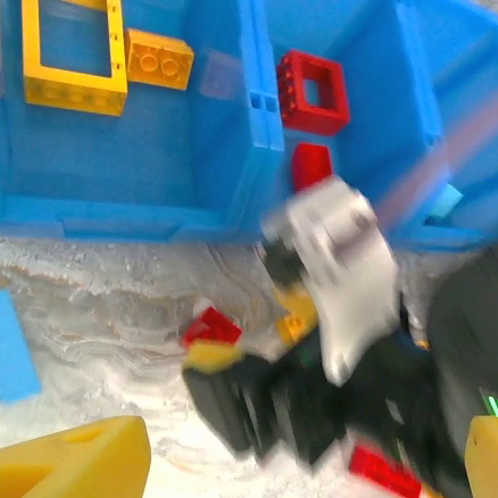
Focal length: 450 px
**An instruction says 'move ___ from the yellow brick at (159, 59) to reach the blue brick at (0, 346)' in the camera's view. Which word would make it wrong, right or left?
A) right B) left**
A

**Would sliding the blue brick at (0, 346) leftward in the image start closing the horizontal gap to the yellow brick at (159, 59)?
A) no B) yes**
A

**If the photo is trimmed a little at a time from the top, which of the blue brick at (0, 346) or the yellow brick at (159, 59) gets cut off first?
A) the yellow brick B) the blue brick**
A

